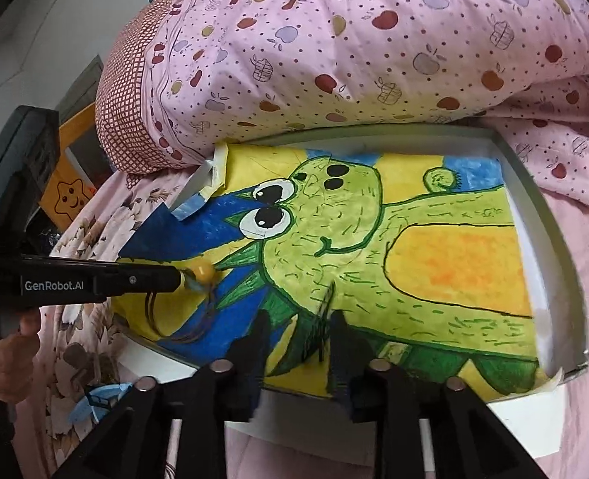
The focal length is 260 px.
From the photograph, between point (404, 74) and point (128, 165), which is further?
point (128, 165)

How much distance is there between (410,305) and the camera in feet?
0.483

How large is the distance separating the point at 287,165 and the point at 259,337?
229mm

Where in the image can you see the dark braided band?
(323,315)

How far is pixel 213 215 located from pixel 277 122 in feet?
0.403

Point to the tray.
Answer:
[552, 254]

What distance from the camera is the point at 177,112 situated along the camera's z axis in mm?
233

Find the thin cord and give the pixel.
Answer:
(152, 312)

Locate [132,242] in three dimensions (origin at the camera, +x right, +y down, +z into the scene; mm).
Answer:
(-153, 1, 205)

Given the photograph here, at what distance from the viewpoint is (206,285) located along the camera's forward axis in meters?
0.206

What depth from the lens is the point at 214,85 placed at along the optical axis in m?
0.202

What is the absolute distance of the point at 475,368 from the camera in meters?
0.103

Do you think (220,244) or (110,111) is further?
(110,111)

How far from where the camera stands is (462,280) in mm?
145

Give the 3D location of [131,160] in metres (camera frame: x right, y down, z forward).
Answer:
(-0.288, -0.142, 0.368)

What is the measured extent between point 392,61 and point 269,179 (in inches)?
7.25

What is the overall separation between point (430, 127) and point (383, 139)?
0.054 m

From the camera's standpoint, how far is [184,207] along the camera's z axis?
0.861ft

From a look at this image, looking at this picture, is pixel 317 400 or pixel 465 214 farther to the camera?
pixel 465 214

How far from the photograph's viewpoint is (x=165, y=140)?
0.290 meters
